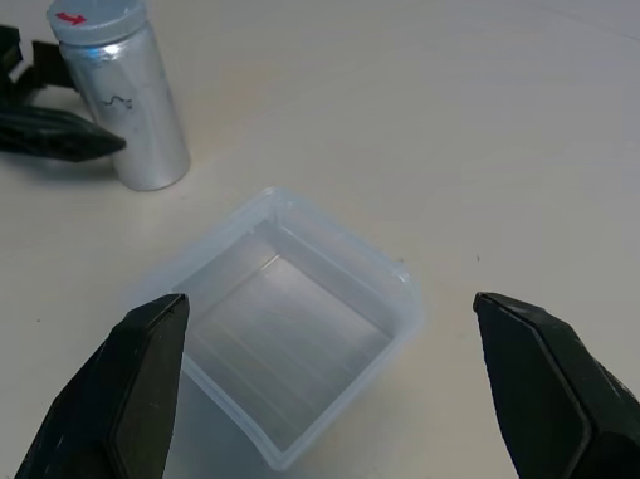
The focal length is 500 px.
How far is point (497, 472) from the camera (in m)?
0.217
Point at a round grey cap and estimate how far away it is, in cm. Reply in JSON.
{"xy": [81, 24], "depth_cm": 26.5}
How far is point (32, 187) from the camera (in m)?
0.361
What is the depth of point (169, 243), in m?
0.315
